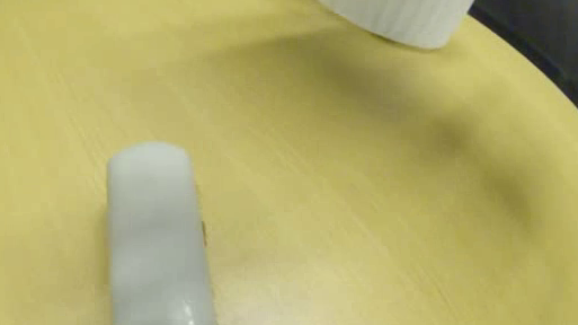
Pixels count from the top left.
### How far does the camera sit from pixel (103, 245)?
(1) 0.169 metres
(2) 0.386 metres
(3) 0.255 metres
(1) 0.169 metres

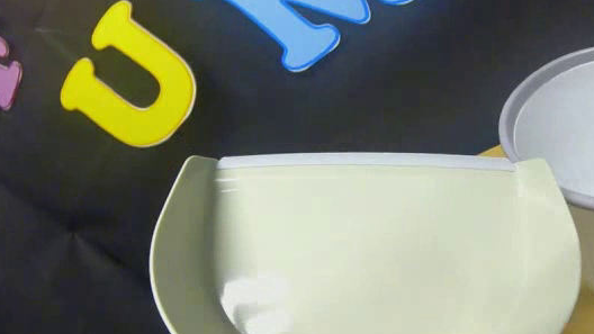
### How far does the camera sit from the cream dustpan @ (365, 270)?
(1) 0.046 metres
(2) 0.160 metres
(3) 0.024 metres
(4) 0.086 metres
(2) 0.160 metres

